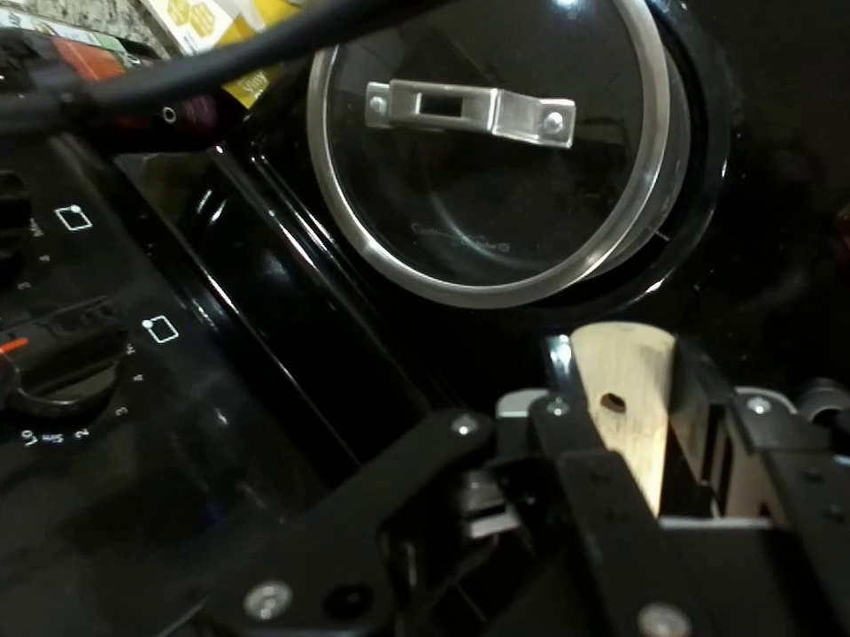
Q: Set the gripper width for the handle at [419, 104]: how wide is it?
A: Close to 1.7 cm.
